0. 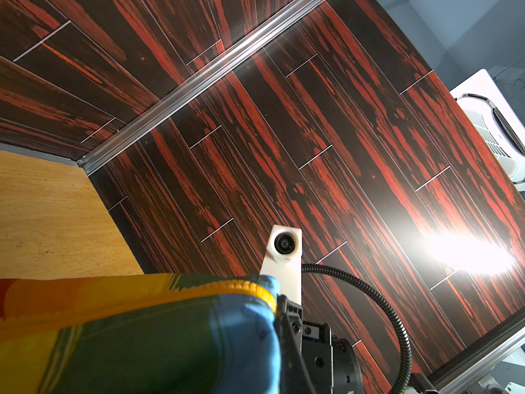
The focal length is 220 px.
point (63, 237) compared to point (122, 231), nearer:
Point (63, 237)
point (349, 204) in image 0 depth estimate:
594 mm
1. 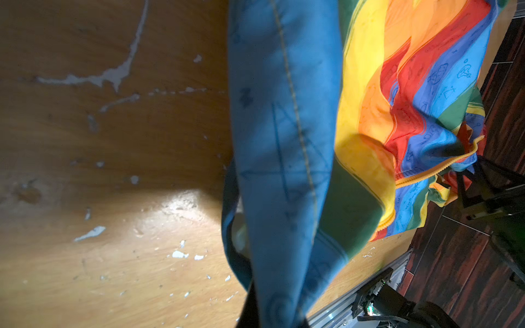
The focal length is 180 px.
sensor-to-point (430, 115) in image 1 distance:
249 mm
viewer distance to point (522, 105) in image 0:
1503 mm
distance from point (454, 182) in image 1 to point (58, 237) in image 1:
560 mm
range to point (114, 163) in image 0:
657 mm
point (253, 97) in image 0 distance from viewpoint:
638 mm
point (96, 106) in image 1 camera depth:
79 mm
